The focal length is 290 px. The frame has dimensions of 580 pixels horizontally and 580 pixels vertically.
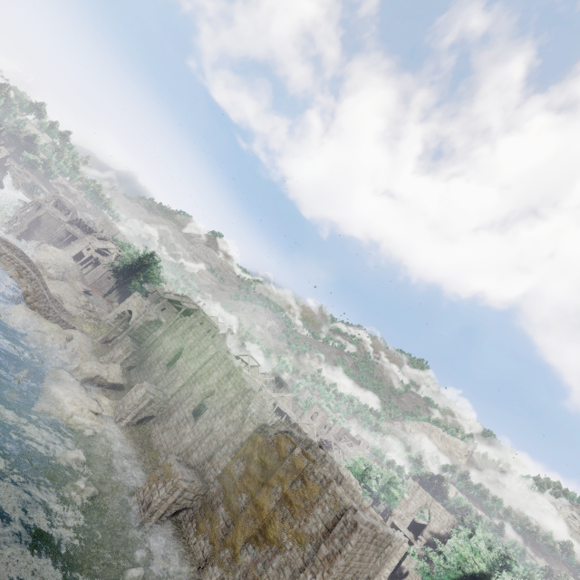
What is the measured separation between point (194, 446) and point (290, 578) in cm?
1174

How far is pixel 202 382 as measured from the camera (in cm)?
2848

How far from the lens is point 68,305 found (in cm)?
4025

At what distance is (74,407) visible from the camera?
2294cm

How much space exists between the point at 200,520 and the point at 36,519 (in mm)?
9548

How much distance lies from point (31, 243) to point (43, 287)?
41.2 metres

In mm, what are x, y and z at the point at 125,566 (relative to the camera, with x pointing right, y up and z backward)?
(-9040, -15215, -15938)

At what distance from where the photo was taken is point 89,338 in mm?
36094

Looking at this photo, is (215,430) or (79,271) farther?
(79,271)

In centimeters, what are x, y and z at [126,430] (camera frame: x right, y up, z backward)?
(-1460, -1250, -2589)

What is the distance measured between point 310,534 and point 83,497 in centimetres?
1406

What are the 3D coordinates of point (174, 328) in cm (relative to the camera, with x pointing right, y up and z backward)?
(-1438, -479, -3609)

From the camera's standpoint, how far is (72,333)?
3400cm

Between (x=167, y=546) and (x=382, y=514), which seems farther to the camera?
(x=382, y=514)

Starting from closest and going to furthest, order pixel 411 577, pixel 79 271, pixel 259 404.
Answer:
pixel 411 577
pixel 259 404
pixel 79 271

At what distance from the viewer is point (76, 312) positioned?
40344 mm

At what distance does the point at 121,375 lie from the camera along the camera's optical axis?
3011 centimetres

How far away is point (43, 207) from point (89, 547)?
3677 inches

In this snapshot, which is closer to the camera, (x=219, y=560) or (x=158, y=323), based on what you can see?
(x=219, y=560)

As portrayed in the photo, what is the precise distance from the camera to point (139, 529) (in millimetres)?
18422

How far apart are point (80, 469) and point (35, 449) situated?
3.03 metres

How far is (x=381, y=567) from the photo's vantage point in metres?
22.2

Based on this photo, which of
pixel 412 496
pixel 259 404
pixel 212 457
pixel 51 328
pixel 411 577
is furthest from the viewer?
pixel 259 404
